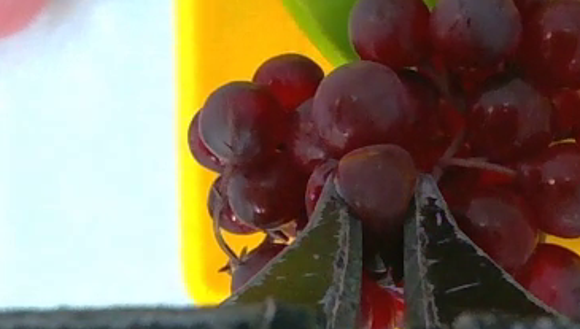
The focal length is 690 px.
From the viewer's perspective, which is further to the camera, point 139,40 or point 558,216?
point 139,40

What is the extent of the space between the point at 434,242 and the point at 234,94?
0.241 ft

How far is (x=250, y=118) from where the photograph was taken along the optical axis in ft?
0.51

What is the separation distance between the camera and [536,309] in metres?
0.08

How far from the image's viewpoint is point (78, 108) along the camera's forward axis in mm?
365

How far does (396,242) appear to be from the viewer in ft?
0.34

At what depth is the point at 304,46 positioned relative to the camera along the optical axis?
0.951 feet

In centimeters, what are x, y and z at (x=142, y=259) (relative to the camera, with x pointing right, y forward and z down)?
(-7.1, 35.4, 4.6)

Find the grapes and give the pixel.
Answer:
(442, 108)

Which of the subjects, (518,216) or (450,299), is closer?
(450,299)

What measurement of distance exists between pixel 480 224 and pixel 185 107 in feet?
0.49

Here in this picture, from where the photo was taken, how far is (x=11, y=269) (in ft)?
1.31

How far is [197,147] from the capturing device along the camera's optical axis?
0.561 feet

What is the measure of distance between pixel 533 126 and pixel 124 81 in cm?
25.1

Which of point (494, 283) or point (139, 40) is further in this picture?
point (139, 40)

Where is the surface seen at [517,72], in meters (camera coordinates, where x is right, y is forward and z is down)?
(0.050, 0.144, -0.020)

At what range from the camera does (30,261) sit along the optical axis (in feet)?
1.28

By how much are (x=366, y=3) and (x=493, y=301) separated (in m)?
0.09
